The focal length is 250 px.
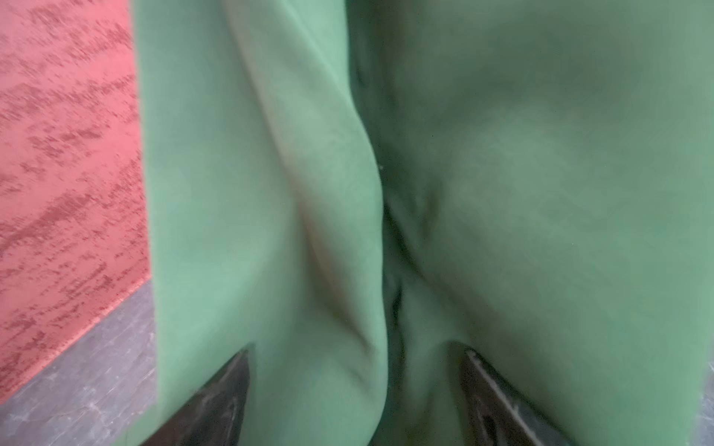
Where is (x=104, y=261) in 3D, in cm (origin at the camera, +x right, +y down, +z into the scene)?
(-35.2, 5.4, 35.2)

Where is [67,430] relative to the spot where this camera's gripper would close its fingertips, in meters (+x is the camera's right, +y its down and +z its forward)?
(-0.272, 0.135, 0.141)

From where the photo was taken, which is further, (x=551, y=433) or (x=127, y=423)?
(x=127, y=423)

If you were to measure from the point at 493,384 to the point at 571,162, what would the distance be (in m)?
0.061

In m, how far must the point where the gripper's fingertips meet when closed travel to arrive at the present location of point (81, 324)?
0.459

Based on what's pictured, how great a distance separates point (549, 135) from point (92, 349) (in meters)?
0.466

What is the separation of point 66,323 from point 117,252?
100 mm

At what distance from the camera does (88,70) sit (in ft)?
1.009

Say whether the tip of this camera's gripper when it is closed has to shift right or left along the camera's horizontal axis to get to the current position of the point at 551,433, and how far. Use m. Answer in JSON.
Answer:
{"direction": "right", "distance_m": 0.046}

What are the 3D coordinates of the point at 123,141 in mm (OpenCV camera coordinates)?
(-319, -103, 346)

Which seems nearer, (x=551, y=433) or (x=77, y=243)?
(x=551, y=433)

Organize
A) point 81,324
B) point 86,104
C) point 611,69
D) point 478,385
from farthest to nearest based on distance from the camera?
point 81,324 > point 86,104 > point 478,385 > point 611,69

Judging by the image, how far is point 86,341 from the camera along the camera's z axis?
12.40 inches

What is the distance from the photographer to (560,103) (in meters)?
0.062

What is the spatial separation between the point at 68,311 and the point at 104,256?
0.075 meters

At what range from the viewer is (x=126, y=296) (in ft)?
1.206

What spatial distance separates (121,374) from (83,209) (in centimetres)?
20.6

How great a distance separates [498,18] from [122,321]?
45.7cm

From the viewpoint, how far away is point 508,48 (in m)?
0.067

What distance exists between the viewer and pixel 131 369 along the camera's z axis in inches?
10.53

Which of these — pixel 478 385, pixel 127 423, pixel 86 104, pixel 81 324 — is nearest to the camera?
pixel 478 385

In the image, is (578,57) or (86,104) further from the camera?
(86,104)

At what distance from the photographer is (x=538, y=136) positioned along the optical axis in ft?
0.213

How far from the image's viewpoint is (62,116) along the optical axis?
29.7 centimetres

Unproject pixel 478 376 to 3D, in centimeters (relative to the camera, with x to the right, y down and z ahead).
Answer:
(4.0, 4.7, 8.1)

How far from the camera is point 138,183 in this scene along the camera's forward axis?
1.211ft

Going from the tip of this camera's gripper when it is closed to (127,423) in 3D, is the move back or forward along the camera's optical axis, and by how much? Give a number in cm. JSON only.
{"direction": "forward", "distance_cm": 13.2}
